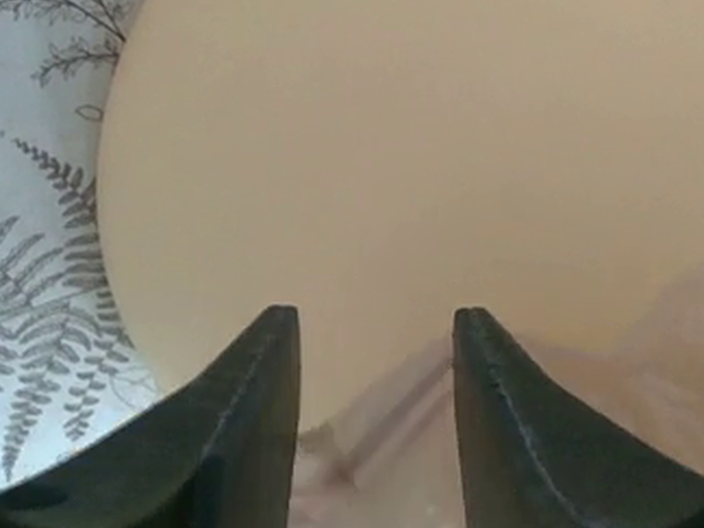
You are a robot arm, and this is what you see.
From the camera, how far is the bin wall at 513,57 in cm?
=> 17.1
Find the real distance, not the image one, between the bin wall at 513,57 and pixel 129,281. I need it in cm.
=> 12.8
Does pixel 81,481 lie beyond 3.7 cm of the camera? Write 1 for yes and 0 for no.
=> 1
